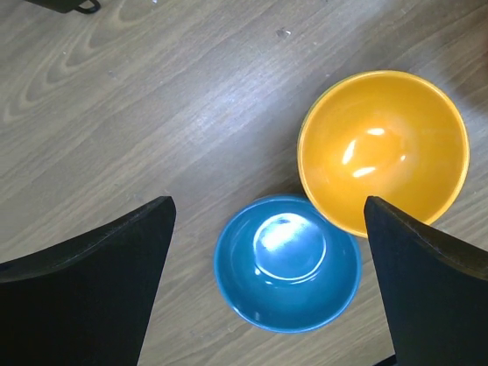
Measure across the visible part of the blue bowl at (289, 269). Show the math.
Physical size ≈ 11.5 cm
Edge pixels: (229, 222), (341, 312)
Size in pixels = √((341 − 229)² + (312 − 222)²) = 144 px
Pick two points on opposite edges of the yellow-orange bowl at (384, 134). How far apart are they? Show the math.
Physical size ≈ 11.1 cm
Edge pixels: (299, 168), (466, 134)
Size in pixels = √((466 − 299)² + (168 − 134)²) = 170 px
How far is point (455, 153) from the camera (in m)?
0.23
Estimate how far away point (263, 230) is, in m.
0.30
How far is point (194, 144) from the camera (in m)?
0.30
